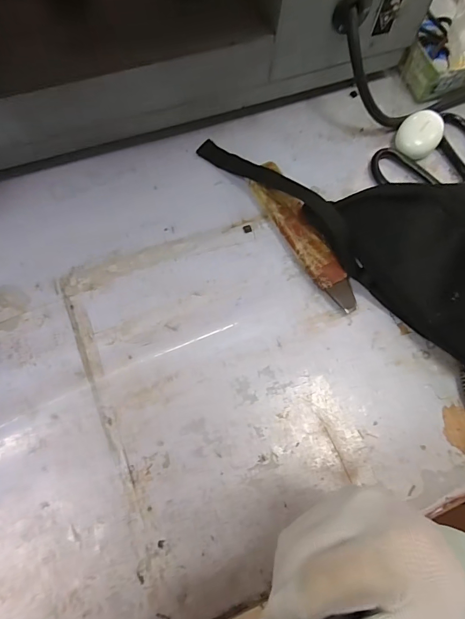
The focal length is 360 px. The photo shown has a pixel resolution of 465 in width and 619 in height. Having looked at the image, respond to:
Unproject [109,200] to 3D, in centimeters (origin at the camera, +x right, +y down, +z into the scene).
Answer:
(-12.8, -11.2, 39.7)

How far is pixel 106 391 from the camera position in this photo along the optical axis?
13.21 inches

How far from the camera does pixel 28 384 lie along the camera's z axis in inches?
13.14

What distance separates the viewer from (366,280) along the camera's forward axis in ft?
1.198

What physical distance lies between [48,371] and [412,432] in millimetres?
346

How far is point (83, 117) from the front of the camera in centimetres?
37.6

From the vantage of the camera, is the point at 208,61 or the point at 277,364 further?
the point at 208,61

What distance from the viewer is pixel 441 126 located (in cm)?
42.2

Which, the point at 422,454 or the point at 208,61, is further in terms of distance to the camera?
the point at 208,61

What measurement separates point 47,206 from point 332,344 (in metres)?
0.325

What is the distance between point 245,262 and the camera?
385 millimetres

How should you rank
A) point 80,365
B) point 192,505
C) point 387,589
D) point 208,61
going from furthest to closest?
1. point 208,61
2. point 80,365
3. point 192,505
4. point 387,589

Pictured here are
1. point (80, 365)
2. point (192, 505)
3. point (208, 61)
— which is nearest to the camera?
point (192, 505)

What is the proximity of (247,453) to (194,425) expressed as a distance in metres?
0.054

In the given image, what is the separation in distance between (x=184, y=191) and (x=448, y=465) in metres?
0.382

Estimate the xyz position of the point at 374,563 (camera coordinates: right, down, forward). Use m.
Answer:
(0.064, 0.116, 0.152)

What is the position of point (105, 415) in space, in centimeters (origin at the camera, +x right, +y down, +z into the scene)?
(-11.5, 9.8, 32.7)

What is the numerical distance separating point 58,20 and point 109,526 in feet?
1.513

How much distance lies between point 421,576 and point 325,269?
0.267m

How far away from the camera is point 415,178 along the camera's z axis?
423 mm

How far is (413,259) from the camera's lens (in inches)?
13.52

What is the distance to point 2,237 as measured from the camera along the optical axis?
380 mm

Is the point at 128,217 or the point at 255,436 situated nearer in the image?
the point at 255,436
